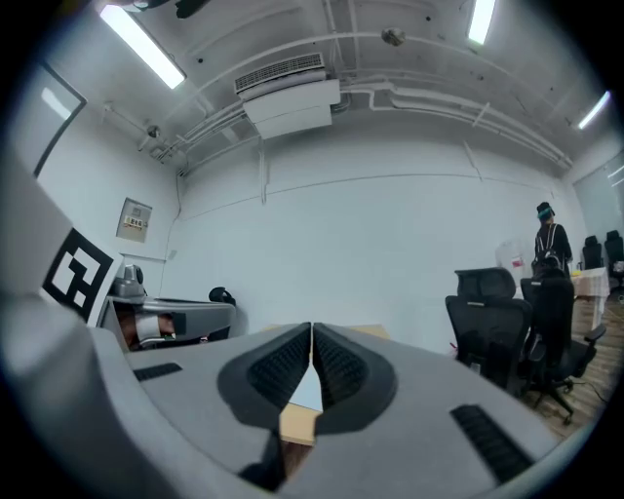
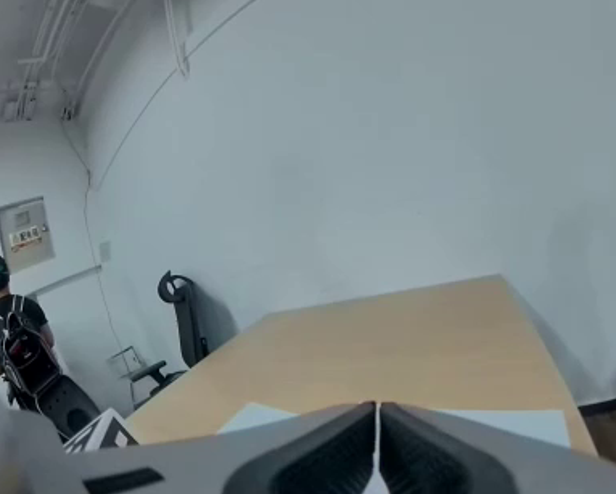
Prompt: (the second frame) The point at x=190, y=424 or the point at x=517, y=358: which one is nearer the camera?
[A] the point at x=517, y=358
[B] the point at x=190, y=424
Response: A

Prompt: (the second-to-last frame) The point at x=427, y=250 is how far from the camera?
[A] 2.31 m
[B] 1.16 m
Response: B

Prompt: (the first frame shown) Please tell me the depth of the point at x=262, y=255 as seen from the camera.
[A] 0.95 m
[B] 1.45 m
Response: B

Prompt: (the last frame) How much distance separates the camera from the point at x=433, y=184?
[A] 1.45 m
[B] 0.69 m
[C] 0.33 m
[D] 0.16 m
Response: B

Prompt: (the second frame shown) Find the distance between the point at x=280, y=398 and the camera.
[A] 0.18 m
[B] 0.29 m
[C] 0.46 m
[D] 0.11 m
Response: C

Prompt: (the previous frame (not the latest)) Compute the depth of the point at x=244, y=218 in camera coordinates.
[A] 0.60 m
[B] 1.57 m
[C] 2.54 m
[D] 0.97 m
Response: B

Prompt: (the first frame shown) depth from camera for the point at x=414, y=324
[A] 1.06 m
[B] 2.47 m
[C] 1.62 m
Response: A

